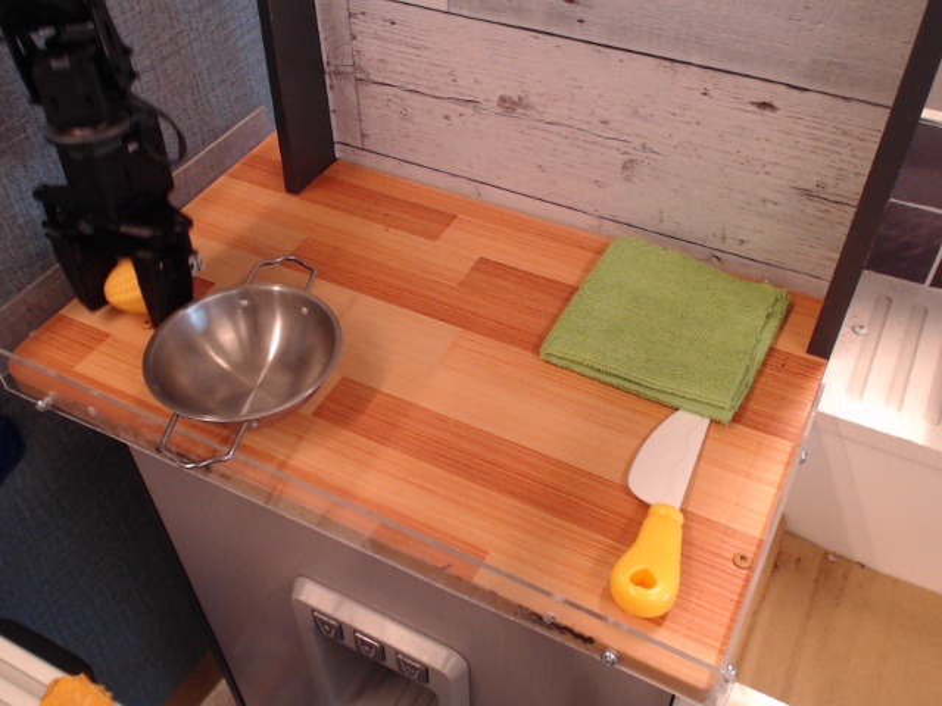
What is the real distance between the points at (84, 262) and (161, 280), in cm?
6.1
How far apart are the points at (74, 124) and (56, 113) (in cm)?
0.9
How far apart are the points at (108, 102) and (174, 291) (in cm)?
10.5
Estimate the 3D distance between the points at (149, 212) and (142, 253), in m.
0.022
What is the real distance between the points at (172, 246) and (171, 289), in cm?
3.0
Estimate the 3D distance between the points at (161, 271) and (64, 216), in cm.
6.9
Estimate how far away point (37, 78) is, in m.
0.412
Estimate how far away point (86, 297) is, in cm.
49.9
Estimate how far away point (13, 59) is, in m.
0.408
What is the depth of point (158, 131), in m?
0.464
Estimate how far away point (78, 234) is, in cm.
48.3
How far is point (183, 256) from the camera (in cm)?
45.7
